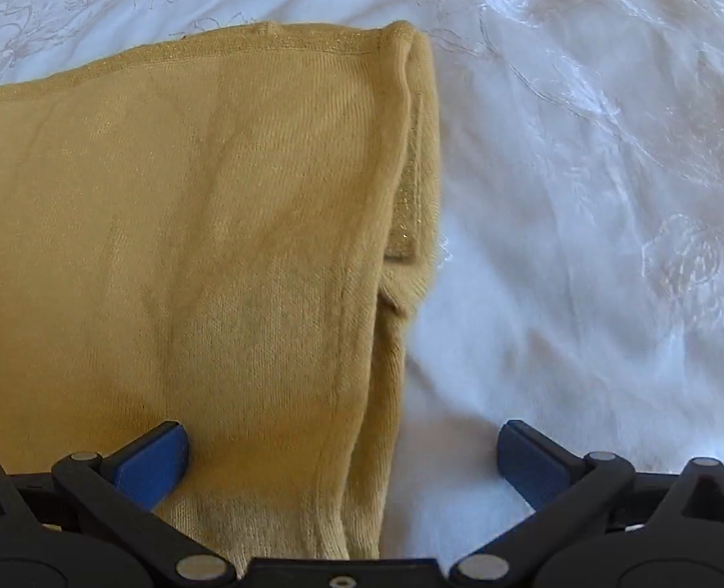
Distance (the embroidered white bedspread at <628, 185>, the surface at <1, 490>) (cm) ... 22
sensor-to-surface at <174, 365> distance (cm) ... 14
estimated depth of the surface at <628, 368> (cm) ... 14
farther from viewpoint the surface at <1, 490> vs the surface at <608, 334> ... surface at <608, 334>
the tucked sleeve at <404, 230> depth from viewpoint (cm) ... 16
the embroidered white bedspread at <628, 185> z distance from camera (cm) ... 17
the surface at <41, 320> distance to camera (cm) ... 15
